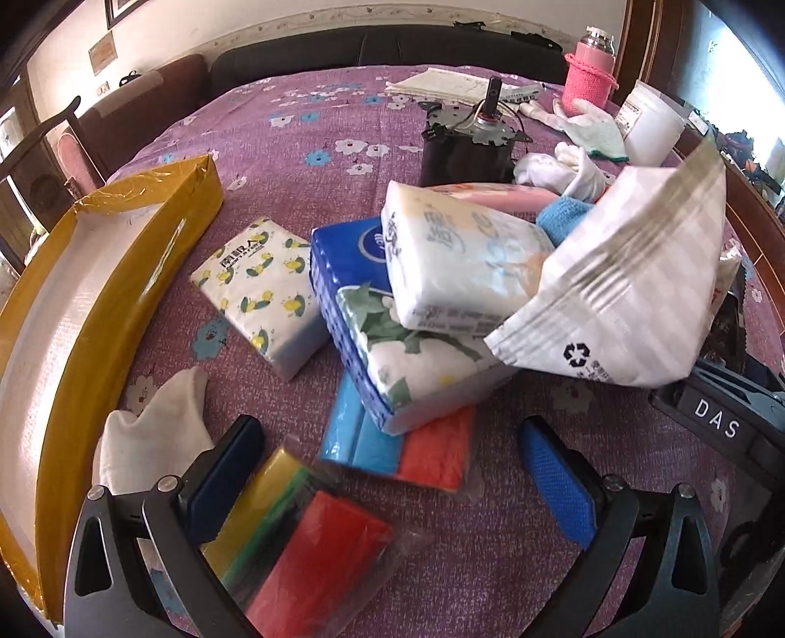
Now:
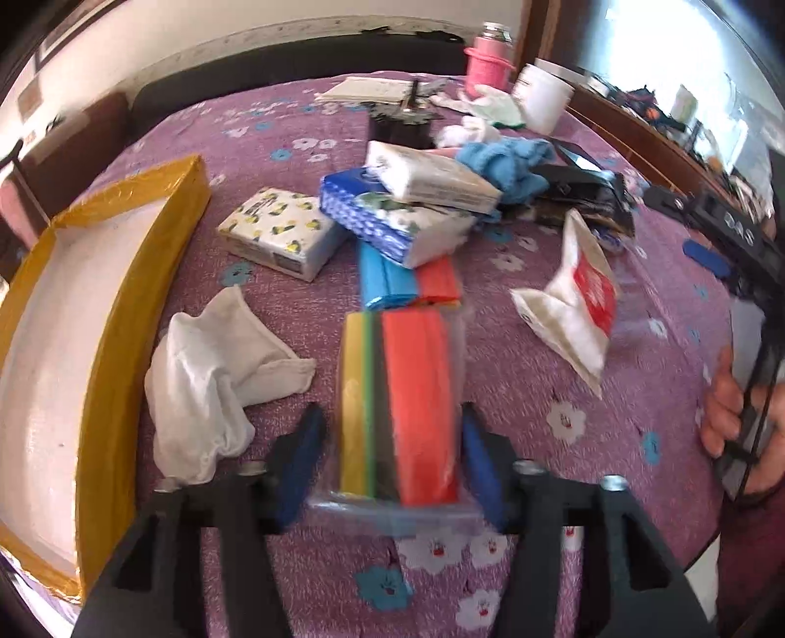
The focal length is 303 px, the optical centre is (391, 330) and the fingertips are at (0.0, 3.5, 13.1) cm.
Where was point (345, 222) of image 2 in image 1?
[326, 318]
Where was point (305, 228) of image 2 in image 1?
[282, 310]
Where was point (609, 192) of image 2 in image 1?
[732, 302]
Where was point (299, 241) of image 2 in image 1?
[268, 333]
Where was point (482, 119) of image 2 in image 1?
[580, 149]
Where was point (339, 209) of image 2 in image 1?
[322, 293]
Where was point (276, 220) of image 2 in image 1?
[251, 286]
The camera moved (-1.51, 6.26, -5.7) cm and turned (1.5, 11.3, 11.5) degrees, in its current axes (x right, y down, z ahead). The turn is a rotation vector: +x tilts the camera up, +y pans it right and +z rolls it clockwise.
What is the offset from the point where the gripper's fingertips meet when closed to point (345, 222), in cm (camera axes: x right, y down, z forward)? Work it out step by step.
In image 1: (326, 318)
Lens distortion: small
Corrected for the turn = (326, 318) rotated by (-1.5, -11.3, -11.5) degrees = (260, 346)
Parallax in y = 346 − 222 = 124 px
Pixels from centre = 346 − 330 = 16 px
Depth = (focal length × move down − pixels from centre × move ahead) / parallax = (303 × 6.26 − 16 × (-5.7)) / 124 = (1896.78 − (-91.2)) / 124 = 1987.98 / 124 = 16.0 cm
Right of the camera ≈ -2.6 cm
Down from the camera ≈ -6.0 cm
From the fingertips = (right, down, depth) − fingertips = (-2.6, -6.0, 16.0) − (0.0, 3.5, 13.1) = (-2.6, -9.5, 2.9) cm
Is that point where the fingertips would close? no
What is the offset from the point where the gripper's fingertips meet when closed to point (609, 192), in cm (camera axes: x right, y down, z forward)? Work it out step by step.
In image 1: (732, 302)
Lens distortion: too large to triangulate
Estimated depth ≈ 17.0 cm
Right of the camera ≈ 16.8 cm
Down from the camera ≈ -10.6 cm
From the fingertips = (right, down, depth) − fingertips = (16.8, -10.6, 17.0) − (0.0, 3.5, 13.1) = (16.8, -14.1, 3.9) cm
Is that point where the fingertips would close? no
